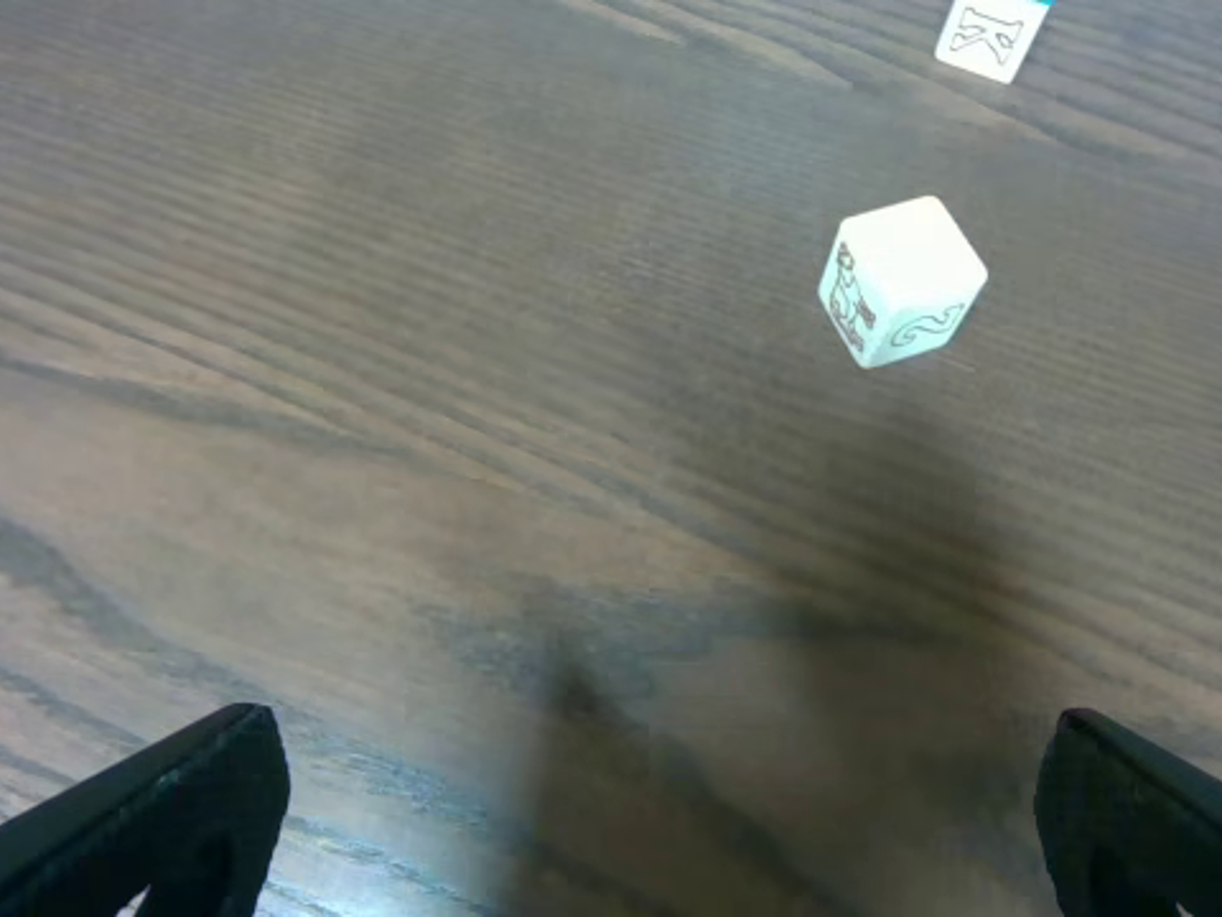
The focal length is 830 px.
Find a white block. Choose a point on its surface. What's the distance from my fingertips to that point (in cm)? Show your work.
Where the fingertips would meet: at (646, 752), depth ~ 9.5 cm
White block: at (907, 276), depth ~ 20.8 cm
Ahead = object depth - fingertip depth = 20.8 - 9.5 = 11.3 cm
Right of the fingertips ~ 6.4 cm
Down from the fingertips ~ -8.0 cm
Total distance = sqrt(ahead**2 + right**2 + down**2) = sqrt(11.3**2 + 6.4**2 + (-8.0)**2) = 15.3 cm
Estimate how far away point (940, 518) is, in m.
0.212
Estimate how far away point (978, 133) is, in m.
0.275
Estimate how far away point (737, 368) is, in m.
0.228
